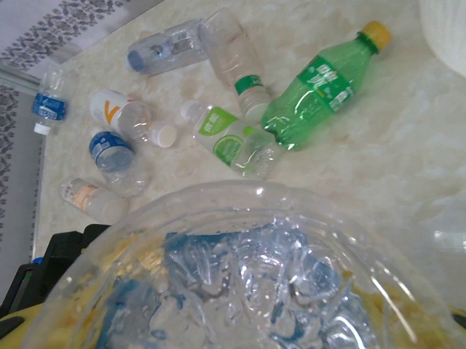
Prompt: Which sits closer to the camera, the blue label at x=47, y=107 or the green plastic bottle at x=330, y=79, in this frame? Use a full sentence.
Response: Of the two, the blue label at x=47, y=107 and the green plastic bottle at x=330, y=79, the one nearest the camera is the green plastic bottle.

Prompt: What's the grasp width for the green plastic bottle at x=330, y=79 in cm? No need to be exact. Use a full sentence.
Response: From the image, the width of the green plastic bottle at x=330, y=79 is estimated at 6cm.

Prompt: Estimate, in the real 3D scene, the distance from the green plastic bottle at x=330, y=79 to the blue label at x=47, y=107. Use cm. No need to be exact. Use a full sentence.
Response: Measured in 3D, the distance from the green plastic bottle at x=330, y=79 to the blue label at x=47, y=107 is 64cm.

